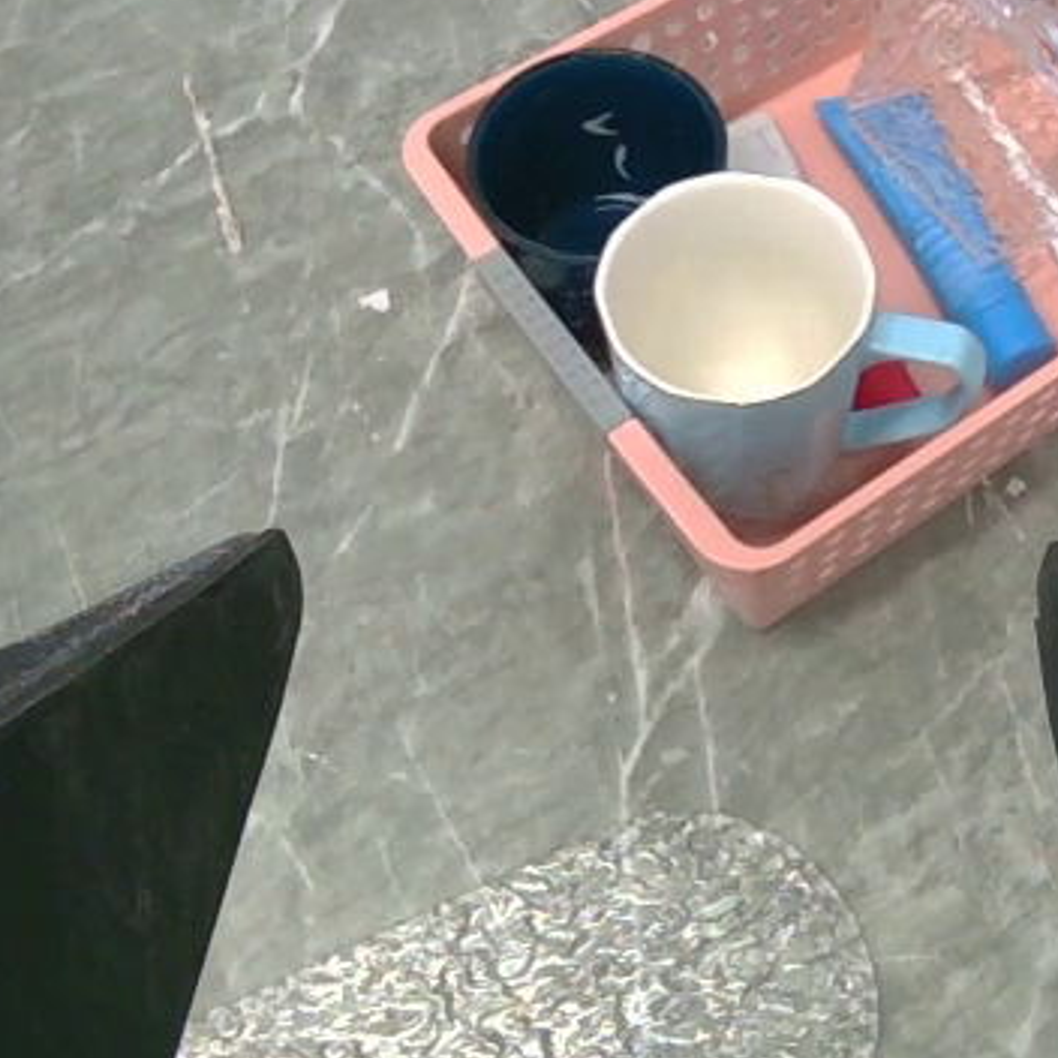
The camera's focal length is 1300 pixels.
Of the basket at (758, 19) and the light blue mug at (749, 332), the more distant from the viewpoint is the basket.
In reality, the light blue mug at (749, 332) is eight centimetres wide.
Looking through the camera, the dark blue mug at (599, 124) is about forty-seven centimetres away.
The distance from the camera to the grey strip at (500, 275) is forty-three centimetres.
